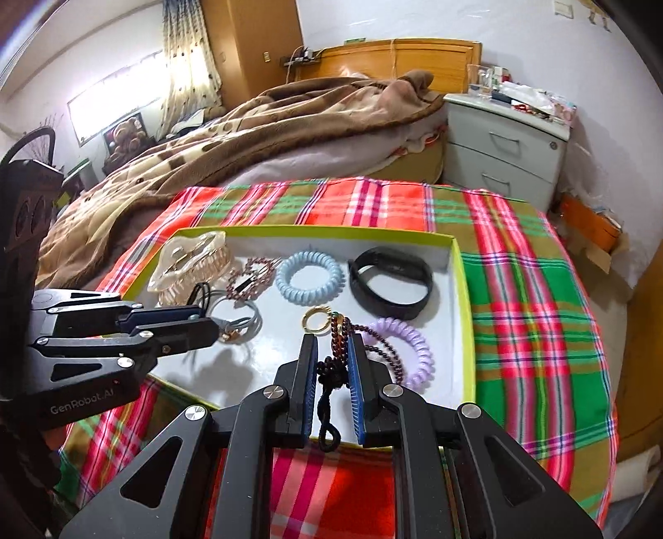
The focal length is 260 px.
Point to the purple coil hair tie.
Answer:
(413,341)

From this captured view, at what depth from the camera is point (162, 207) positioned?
0.44m

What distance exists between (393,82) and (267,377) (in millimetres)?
918

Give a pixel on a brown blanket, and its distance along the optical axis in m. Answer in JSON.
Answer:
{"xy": [257, 120], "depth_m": 0.866}

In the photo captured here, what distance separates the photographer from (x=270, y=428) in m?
0.07

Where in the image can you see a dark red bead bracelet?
(373, 344)

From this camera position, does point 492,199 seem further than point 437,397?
Yes

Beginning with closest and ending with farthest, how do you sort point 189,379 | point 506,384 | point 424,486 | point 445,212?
point 424,486, point 506,384, point 189,379, point 445,212

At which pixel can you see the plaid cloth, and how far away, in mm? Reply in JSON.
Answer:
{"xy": [535, 299], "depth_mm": 161}

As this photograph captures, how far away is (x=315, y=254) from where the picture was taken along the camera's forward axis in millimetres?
218

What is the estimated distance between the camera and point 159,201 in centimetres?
43.0

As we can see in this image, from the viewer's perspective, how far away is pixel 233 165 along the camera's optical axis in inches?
19.29

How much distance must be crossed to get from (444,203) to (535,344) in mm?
183

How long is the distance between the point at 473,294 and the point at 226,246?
221 mm

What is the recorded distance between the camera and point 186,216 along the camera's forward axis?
31.7cm

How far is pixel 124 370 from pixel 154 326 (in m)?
0.04

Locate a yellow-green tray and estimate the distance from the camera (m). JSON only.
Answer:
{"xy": [462, 292], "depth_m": 0.145}

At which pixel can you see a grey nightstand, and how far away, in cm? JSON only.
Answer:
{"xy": [506, 145], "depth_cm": 52.9}

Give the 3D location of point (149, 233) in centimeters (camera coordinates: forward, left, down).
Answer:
(32.0, 27.9, -7.0)

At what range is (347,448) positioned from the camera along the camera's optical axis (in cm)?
11.9

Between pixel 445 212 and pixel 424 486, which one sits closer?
pixel 424 486

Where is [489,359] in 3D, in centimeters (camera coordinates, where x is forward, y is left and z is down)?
(14.0, -10.7, 5.4)

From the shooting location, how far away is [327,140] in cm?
52.9
